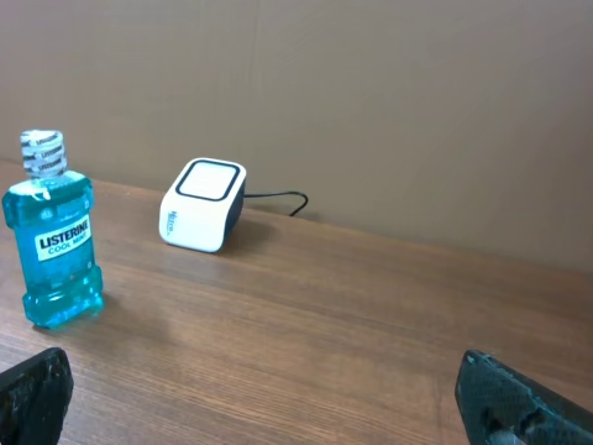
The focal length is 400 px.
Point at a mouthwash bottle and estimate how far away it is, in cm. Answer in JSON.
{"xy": [47, 203], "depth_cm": 32.4}
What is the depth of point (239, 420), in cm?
29.9
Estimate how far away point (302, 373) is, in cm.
34.7
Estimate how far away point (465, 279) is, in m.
0.519
